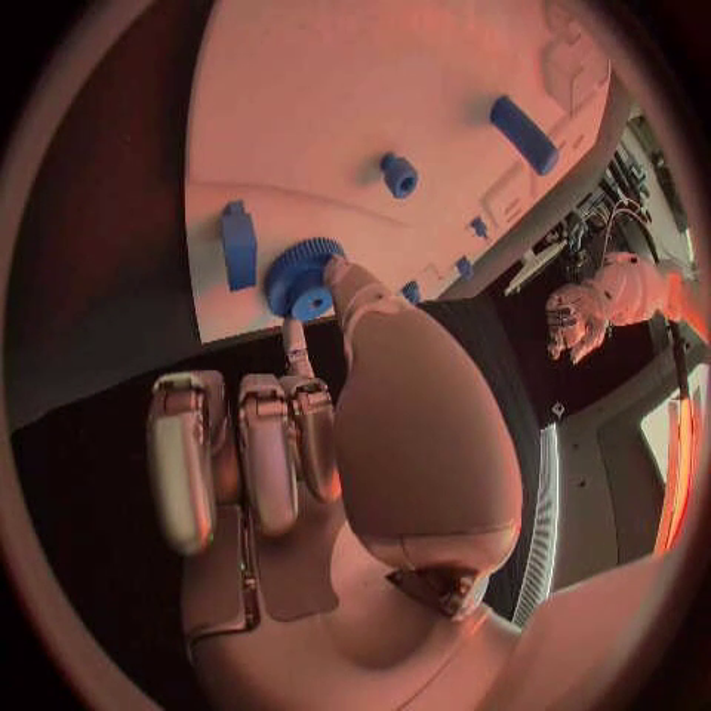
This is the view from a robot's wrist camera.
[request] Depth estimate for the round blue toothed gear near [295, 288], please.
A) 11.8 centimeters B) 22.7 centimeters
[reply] A
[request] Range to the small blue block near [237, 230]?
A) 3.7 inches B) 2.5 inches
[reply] B
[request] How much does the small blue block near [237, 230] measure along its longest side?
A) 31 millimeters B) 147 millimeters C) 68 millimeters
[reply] A
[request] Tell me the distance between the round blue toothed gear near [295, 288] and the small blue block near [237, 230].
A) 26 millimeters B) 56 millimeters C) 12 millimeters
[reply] B
